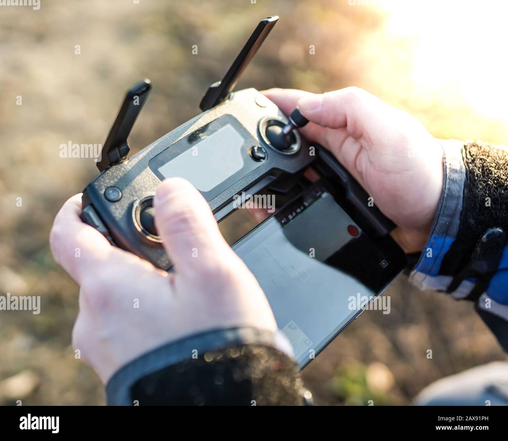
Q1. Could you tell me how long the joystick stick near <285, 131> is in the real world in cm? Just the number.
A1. 2.5

